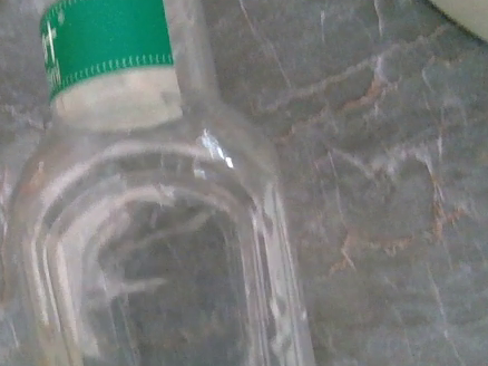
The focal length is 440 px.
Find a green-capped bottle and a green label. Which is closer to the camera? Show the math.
Green-capped bottle: at (156, 267), depth ≈ 13.6 cm
Green label: at (106, 27), depth ≈ 8.6 cm
Depths: 8.6 < 13.6
Answer: green label
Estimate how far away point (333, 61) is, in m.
0.136
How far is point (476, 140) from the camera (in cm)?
13.8
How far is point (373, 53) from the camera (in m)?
0.137
